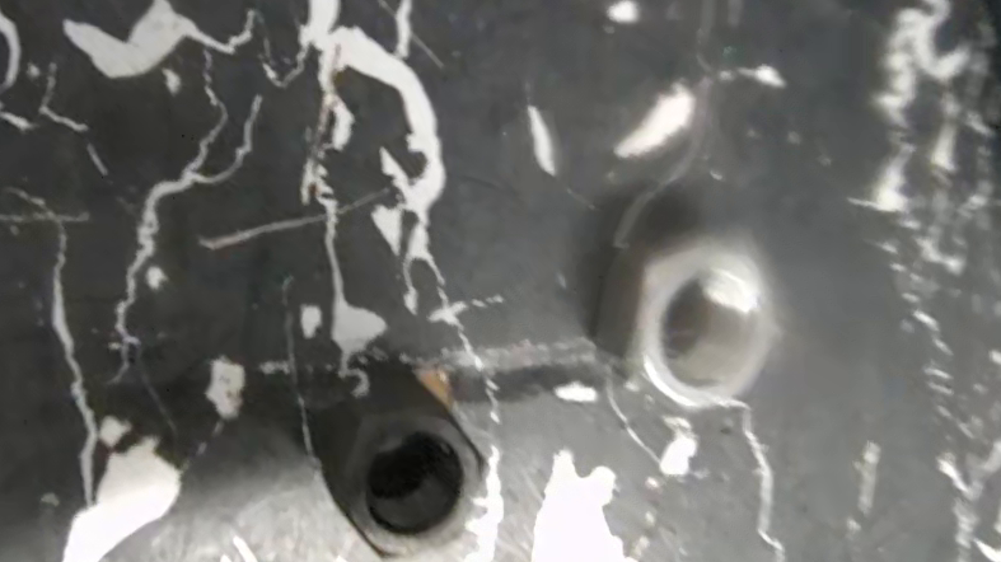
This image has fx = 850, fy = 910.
Find the true width of the black nut located at (396,455). Tell me briefly. 20 millimetres or so.
The black nut located at (396,455) — depth? Tell me briefly. About 128 millimetres from the camera.
